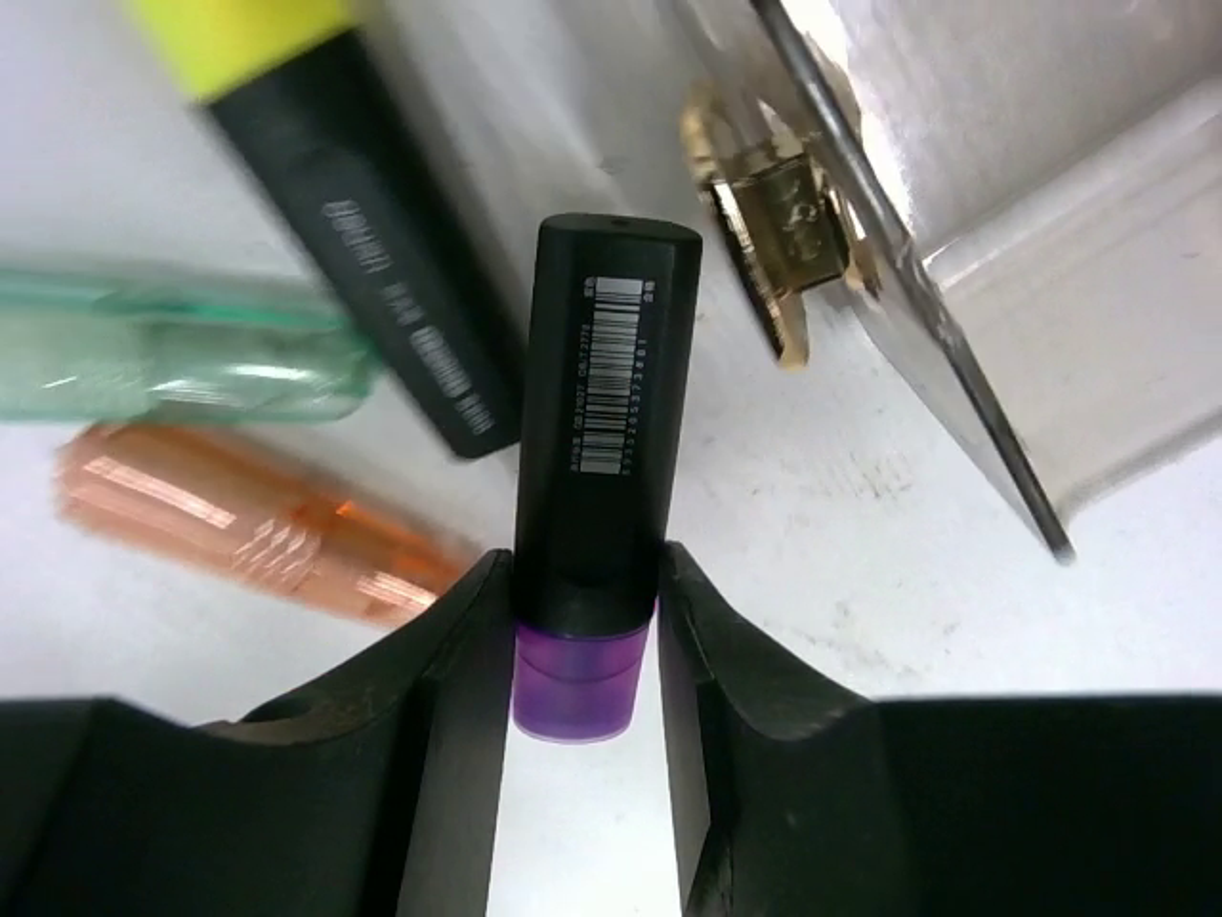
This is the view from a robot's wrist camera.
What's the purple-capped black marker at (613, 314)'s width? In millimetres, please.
Best guess: 25 mm.
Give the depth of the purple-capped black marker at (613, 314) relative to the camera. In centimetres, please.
Looks like 10.8 cm.
